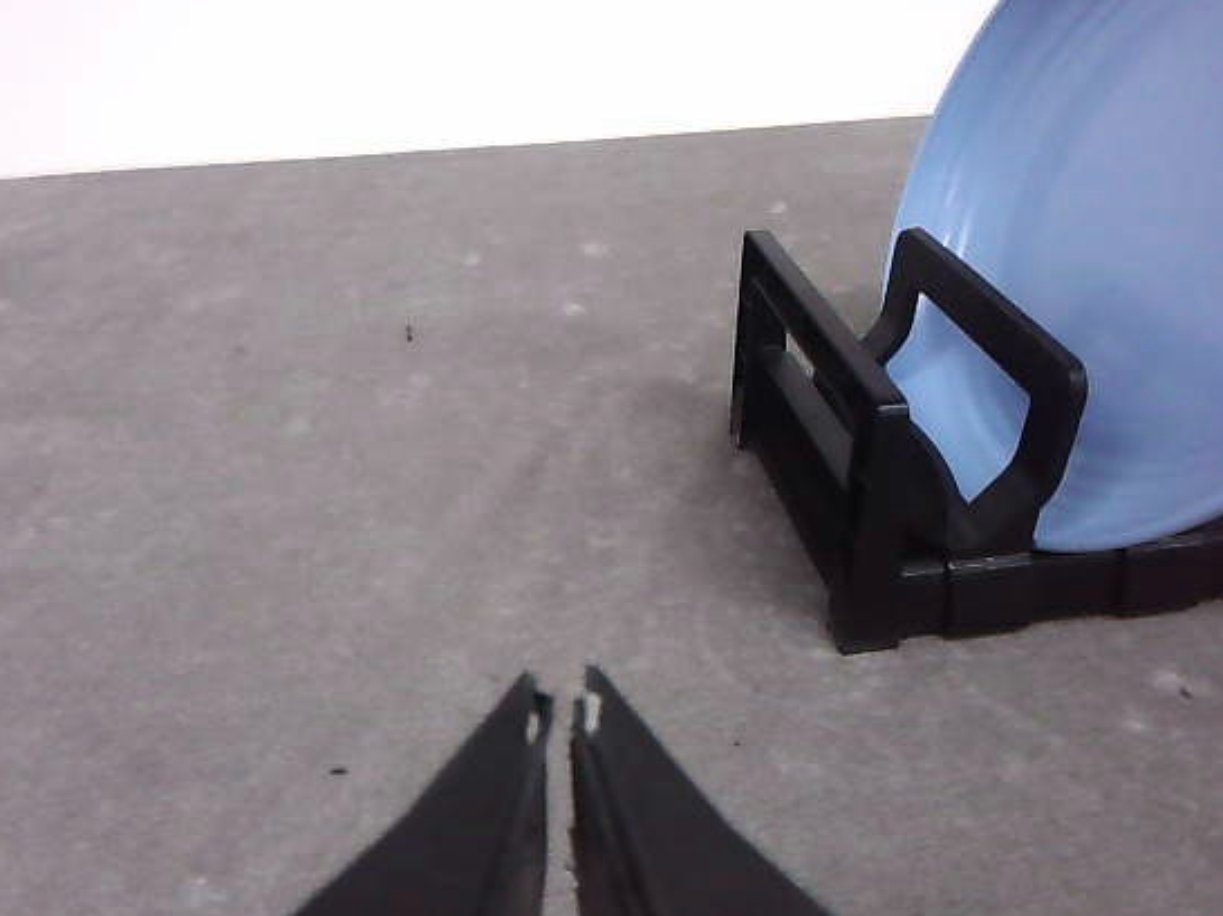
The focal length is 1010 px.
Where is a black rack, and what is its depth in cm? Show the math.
Position in the image: (917, 558)
Opposite edges: (962, 260), (1010, 627)
Apparent size = sqrt((1010 - 962)**2 + (627 - 260)**2) = 370 px
True size ~ 10.9 cm
Distance = focal length * true size / apparent size = 1010 * 10.9 / 370 = 29.8 cm
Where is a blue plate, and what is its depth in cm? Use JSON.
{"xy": [1080, 169], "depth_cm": 33.4}
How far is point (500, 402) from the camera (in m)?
0.41
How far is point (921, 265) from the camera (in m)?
0.33
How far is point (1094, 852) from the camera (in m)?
0.23
